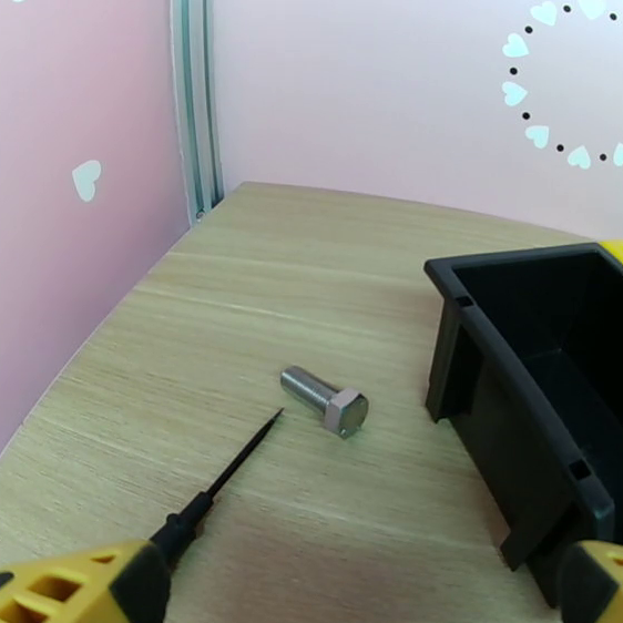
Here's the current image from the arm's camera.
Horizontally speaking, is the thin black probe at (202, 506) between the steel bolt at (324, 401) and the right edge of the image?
No

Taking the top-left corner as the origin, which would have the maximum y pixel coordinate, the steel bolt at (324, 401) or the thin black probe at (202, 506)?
The thin black probe

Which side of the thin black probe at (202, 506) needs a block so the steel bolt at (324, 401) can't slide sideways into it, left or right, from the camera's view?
Right

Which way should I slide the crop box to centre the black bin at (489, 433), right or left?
Right

